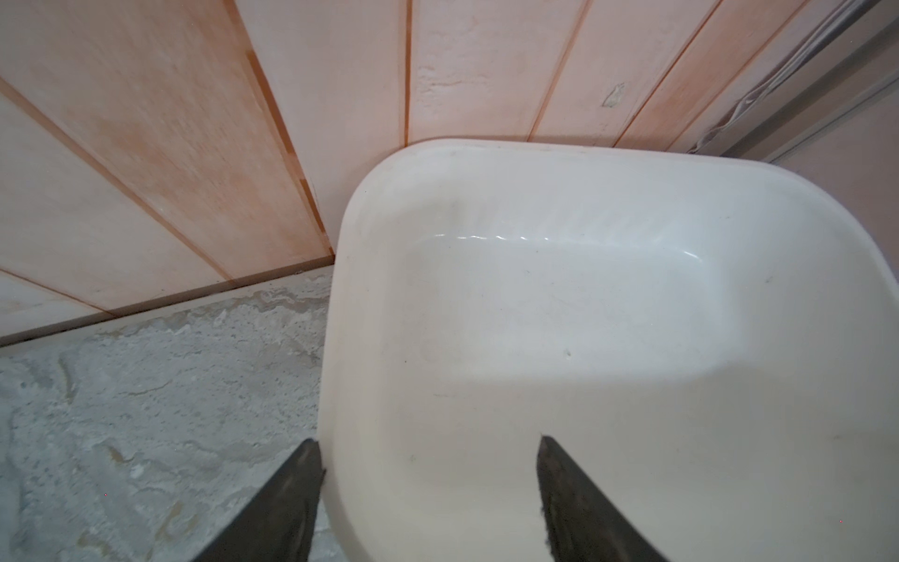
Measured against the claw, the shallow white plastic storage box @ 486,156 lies right.
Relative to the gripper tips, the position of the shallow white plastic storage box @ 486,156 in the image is higher.
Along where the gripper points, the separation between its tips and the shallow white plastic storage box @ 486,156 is 9.6 cm.
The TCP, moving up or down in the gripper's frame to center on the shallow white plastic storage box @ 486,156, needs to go 6.9 cm up.
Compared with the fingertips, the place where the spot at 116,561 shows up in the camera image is lower.
